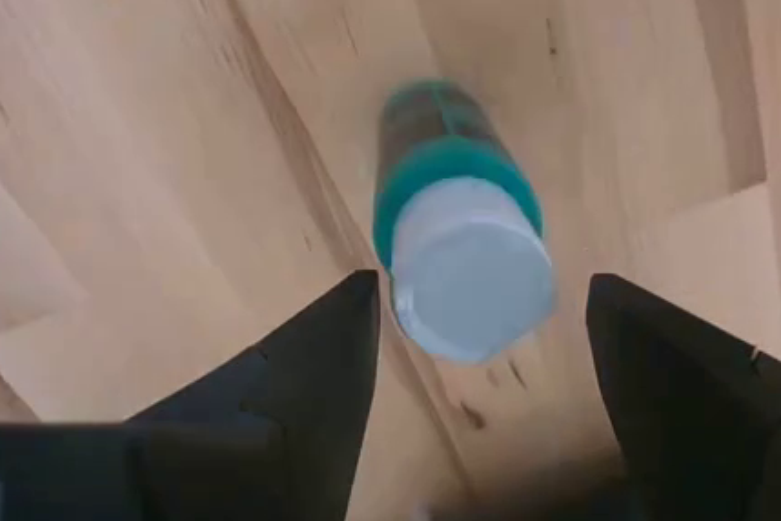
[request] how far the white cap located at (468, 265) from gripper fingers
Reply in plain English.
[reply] Right now, the white cap located at (468, 265) is 21mm from the gripper tips.
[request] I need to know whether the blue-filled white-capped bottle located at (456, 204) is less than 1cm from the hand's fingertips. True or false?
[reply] False.
